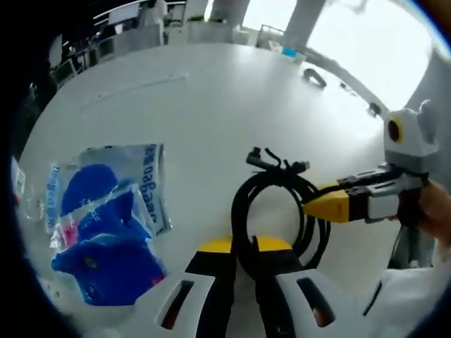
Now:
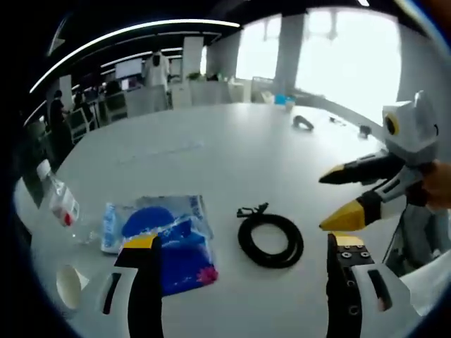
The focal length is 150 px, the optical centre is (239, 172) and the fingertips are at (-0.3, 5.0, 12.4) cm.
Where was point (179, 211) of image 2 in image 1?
[125, 171]
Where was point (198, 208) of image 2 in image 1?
[153, 166]
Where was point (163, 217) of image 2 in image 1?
[105, 181]
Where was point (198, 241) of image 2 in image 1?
[137, 242]
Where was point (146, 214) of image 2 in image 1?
[87, 176]
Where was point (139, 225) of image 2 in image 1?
[77, 195]
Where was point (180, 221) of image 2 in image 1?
[118, 193]
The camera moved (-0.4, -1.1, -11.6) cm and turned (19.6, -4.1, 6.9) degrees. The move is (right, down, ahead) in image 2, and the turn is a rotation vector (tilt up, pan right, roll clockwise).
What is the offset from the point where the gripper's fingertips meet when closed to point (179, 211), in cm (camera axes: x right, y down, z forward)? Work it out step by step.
Match in image 1: (125, 171)
Lens distortion: too large to triangulate
Depth ≈ 24.8 cm
Right of the camera ≈ -10.8 cm
Down from the camera ≈ 7.0 cm
Offset = (right, down, depth) − fingertips = (-10.8, 7.0, 24.8) − (-0.3, 5.0, 12.4) = (-10.5, 2.0, 12.4) cm
Would closing now pinch that exact spot? no
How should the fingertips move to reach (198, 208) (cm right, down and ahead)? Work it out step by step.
Match in image 1: (153, 166)
Lens distortion: too large to triangulate
Depth ≈ 25.0 cm
Right of the camera ≈ -7.2 cm
Down from the camera ≈ 6.1 cm
Offset = (right, down, depth) − fingertips = (-7.2, 6.1, 25.0) − (-0.3, 5.0, 12.4) = (-6.9, 1.1, 12.6) cm
Would closing now pinch that exact spot? no
